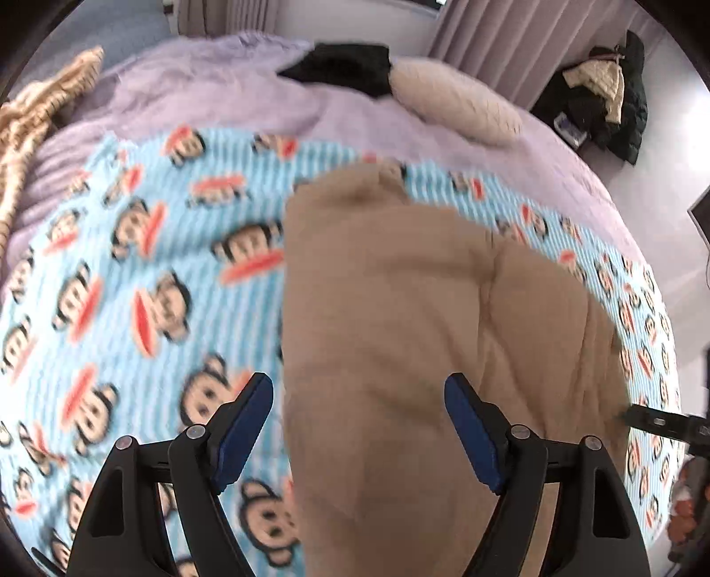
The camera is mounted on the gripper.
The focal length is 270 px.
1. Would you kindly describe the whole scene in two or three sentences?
A brown piece of fabric lies on a bed covered with a light blue striped sheet printed with cartoon monkey faces. Behind it are a bunched lavender cover, a pale pillow-like object and a black cloth, with curtains in the background. Black gripper fingers with blue pads reach in from the bottom, and part of another dark device is visible at the right edge.
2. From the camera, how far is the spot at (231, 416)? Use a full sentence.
The spot at (231, 416) lies at roughly 0.074 metres from the camera.
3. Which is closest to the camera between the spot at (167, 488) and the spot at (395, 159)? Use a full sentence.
Out of the spot at (167, 488) and the spot at (395, 159), closest to the camera is the spot at (167, 488).
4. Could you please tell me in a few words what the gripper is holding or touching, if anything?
Nothing that I can see.
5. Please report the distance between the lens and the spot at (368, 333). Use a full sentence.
The distance between the lens and the spot at (368, 333) is 0.150 metres.
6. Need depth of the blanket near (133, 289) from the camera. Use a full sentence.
From the lens, the blanket near (133, 289) is about 0.206 metres away.
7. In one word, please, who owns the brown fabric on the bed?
Unknown
